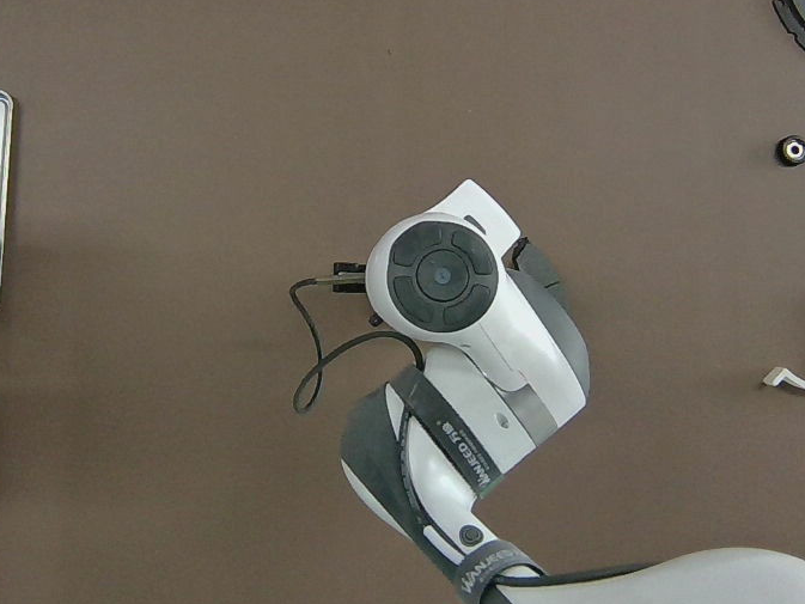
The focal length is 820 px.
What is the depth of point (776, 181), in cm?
89.0
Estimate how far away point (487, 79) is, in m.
0.897
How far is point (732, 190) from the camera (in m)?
0.887
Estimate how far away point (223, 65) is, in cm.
89.7
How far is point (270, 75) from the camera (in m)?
0.896
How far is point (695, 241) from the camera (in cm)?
88.2
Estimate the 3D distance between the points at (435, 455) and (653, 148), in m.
0.501
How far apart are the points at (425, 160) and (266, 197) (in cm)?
17.6
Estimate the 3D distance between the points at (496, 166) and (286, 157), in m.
0.228
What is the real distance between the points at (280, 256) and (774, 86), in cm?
56.8
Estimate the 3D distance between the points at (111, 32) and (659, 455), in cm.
73.9
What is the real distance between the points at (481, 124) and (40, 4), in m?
0.502
